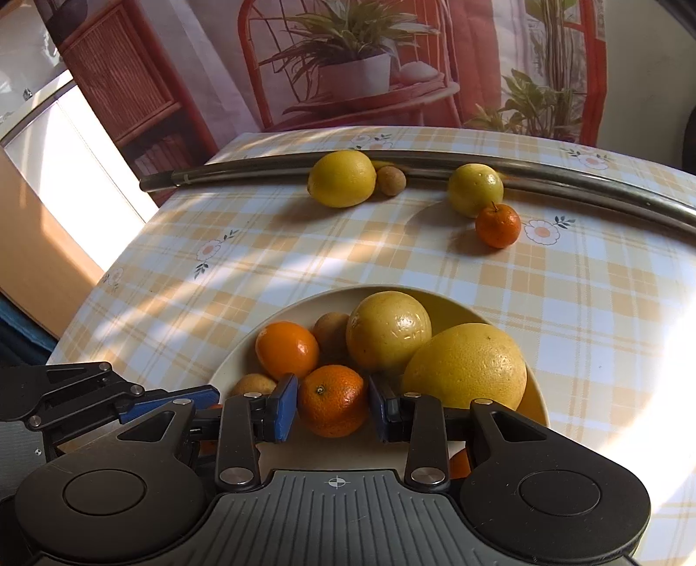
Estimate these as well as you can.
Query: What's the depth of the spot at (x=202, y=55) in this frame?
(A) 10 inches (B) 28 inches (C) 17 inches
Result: C
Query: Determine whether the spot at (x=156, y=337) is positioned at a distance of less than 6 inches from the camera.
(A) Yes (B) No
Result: B
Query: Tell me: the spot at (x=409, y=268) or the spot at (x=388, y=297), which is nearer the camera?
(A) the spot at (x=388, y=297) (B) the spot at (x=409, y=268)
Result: A
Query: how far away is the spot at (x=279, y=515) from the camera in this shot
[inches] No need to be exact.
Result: 2 inches
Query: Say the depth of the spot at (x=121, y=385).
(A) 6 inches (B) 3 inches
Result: A
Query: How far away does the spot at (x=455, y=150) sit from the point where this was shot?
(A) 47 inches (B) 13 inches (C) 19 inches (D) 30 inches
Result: B
